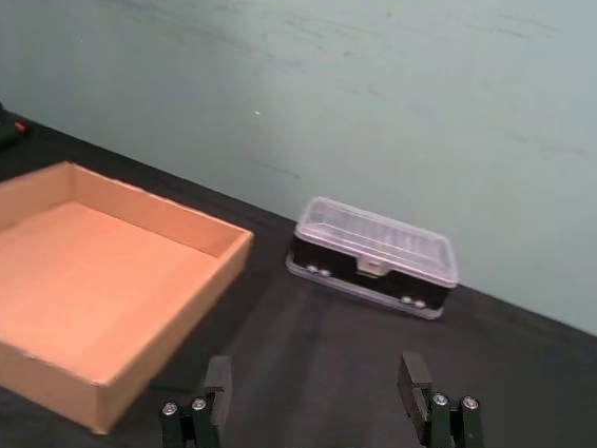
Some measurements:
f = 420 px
The depth of the spot at x=194, y=99 is 790mm.
In the real scene, the spot at x=413, y=75 and the spot at x=336, y=261 are separated by 401mm, point to point.
Along the depth axis, the spot at x=358, y=13 lies beyond the spot at x=475, y=365 by 283mm.
The distance of the spot at x=475, y=365 from the spot at x=194, y=99 is about 661mm.
The distance from the camera to the spot at x=336, y=261 is 392mm.
